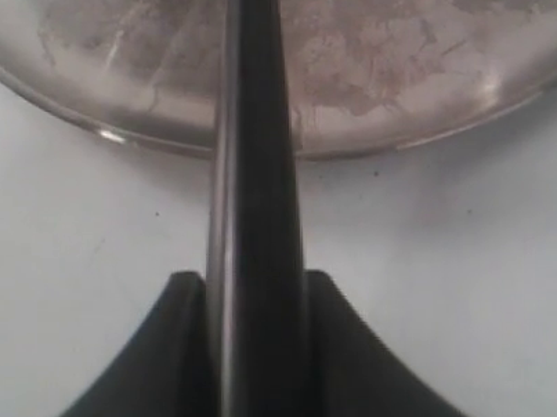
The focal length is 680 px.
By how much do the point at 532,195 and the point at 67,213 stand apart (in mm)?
134

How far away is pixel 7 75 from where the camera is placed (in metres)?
0.204

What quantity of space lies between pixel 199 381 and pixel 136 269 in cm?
10.5

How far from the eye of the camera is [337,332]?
0.093 metres

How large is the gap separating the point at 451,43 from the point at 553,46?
0.029 meters

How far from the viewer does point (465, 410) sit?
0.562 feet

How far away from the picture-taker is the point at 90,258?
0.639 ft

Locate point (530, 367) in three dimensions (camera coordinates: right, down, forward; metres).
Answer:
(0.061, 0.039, 0.176)

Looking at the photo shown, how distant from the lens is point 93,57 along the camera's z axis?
0.700ft

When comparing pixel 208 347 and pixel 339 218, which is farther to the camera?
pixel 339 218

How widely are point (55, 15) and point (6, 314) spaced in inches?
3.93

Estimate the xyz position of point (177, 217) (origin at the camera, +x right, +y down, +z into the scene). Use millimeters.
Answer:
(-29, 3, 198)

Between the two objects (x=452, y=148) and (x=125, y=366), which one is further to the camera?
(x=452, y=148)

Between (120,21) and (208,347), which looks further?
(120,21)

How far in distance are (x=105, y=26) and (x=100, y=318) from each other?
0.097 m

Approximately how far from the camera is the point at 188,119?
20.2 cm

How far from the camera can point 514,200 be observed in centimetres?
19.5

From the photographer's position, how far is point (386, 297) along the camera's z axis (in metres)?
0.184

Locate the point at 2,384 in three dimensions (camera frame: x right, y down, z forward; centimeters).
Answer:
(-7.3, 4.6, 18.0)

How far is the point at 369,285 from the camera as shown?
0.611ft
